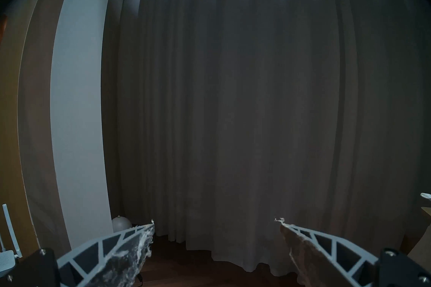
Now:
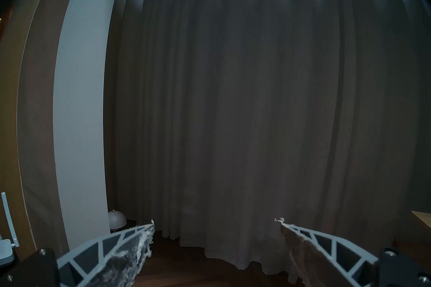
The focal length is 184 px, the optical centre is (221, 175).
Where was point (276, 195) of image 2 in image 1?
[281, 194]
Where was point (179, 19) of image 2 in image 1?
[175, 21]
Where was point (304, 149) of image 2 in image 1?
[308, 147]
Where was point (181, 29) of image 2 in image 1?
[177, 32]
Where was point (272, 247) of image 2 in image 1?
[280, 248]
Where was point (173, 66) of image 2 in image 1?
[172, 69]
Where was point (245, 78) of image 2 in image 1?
[244, 77]
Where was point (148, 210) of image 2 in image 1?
[154, 215]
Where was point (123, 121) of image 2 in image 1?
[125, 127]
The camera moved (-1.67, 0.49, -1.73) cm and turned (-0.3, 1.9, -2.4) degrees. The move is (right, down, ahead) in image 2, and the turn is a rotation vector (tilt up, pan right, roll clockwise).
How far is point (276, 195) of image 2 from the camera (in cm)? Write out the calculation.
In image 1: (281, 194)
Lens distortion: small
Corrected for the turn = (281, 194) rotated by (0.3, -1.9, 2.4) degrees = (273, 195)
Shift in x = 273 - 276 = -3 px, too small to triangulate
Estimated depth ≈ 112.6 cm
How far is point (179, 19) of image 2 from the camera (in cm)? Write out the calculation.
In image 1: (175, 21)
Lens distortion: too large to triangulate
Estimated depth ≈ 118.6 cm
